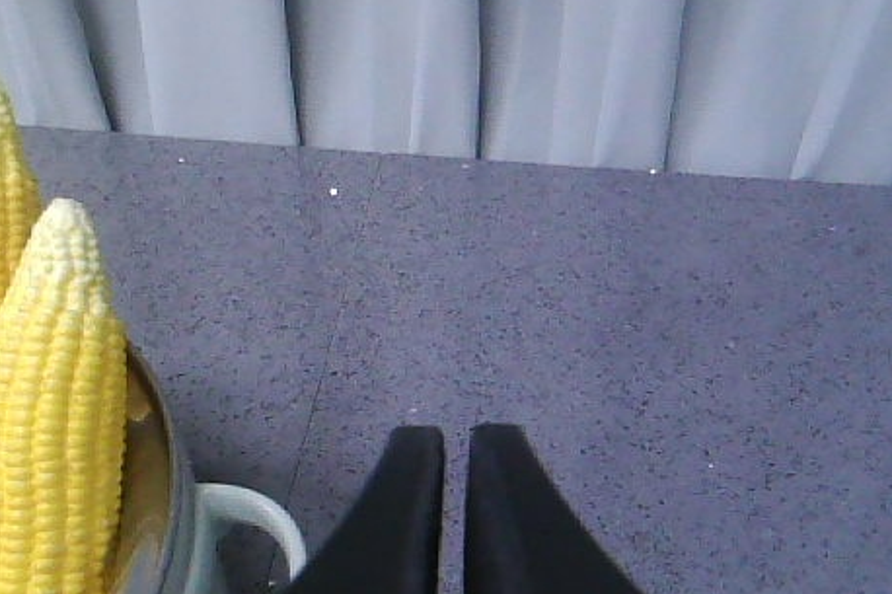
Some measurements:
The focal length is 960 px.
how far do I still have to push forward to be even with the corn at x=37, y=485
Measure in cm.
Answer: 12.5
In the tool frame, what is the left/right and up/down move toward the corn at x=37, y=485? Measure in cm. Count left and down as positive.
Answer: [11.4, 8.3]
